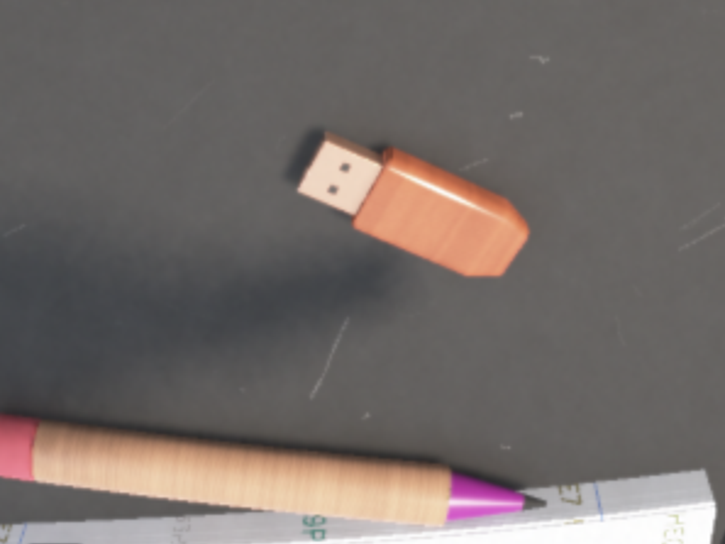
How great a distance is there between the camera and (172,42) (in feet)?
0.60

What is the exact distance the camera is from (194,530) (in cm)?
25.1

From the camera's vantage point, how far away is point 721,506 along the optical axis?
25.2 cm

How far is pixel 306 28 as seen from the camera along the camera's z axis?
180mm

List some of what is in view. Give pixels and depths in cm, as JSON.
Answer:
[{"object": "plug", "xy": [416, 206], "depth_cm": 19.2}, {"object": "marker", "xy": [238, 474], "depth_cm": 22.8}]

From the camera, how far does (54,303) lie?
8.52 inches
